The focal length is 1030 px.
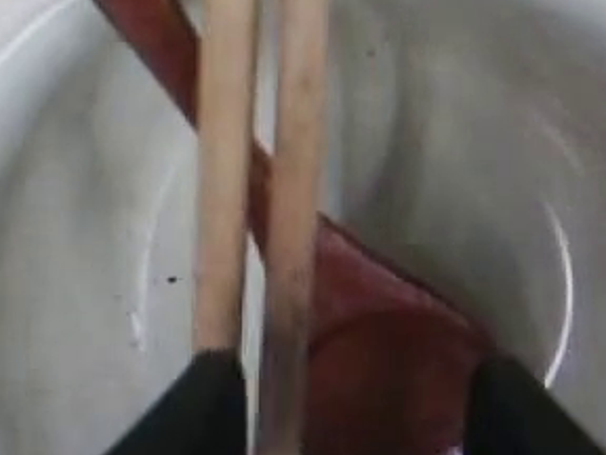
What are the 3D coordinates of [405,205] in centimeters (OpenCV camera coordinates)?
(1.8, -0.4, 18.1)

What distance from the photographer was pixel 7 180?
15.2cm

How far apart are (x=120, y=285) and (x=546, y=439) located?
10.6 centimetres

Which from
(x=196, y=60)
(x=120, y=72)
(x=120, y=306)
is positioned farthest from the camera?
(x=120, y=306)

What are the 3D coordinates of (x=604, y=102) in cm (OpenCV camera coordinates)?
(4.3, -1.8, 14.6)

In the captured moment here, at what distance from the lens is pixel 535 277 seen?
0.180 m

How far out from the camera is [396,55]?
0.173 metres

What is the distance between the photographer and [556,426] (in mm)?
99

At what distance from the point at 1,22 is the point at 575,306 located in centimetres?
11.6

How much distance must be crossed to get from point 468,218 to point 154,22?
0.075 meters

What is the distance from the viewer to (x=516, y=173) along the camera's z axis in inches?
6.91

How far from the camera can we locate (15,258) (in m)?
0.163

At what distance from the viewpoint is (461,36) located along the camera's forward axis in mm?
163

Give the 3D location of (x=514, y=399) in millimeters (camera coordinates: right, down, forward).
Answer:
(21, 17, 104)

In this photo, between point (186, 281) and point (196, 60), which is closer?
point (196, 60)

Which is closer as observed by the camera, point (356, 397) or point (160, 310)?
point (356, 397)

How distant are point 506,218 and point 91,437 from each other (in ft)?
0.266

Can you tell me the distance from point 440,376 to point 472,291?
23mm

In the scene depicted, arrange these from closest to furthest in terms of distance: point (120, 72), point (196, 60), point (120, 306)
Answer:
point (196, 60)
point (120, 72)
point (120, 306)

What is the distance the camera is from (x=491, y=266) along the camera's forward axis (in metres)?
0.181

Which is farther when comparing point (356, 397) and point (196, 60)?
point (356, 397)

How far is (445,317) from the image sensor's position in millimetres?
163

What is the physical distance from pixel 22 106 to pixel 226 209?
35 millimetres
